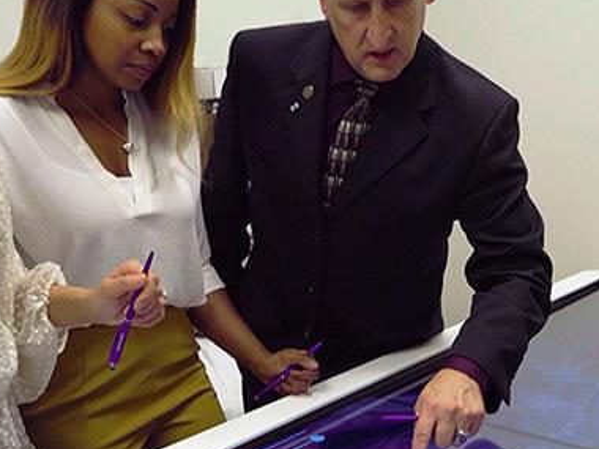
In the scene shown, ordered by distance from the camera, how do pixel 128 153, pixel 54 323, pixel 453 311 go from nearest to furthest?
pixel 54 323 → pixel 128 153 → pixel 453 311

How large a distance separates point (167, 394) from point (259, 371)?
177 mm

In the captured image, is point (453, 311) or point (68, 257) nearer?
point (68, 257)

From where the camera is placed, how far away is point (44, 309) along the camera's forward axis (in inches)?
48.9

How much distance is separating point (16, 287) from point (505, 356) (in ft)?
2.44

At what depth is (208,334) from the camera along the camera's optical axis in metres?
1.72

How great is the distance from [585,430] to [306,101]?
29.2 inches

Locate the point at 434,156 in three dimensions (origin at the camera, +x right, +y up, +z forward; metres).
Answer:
(0.24, 0.12, 1.59)

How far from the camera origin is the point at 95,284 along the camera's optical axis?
1.48 meters

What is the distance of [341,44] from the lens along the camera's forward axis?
5.22 ft

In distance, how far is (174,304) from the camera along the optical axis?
1.59 metres

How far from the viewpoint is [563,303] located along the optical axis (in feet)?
7.48

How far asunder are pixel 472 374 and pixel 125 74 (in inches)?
28.7

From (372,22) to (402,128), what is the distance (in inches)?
7.7

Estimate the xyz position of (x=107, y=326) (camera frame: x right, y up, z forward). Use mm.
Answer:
(-307, -164, 1472)

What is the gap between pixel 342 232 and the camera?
1621 millimetres

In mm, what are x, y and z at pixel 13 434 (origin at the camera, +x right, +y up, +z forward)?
(-385, -282, 1236)

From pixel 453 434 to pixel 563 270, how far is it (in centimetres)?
199

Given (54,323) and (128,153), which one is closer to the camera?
(54,323)

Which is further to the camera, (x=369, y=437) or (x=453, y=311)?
(x=453, y=311)

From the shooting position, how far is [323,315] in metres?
1.70

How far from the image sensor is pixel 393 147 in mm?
1588

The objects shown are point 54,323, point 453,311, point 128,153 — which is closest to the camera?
point 54,323
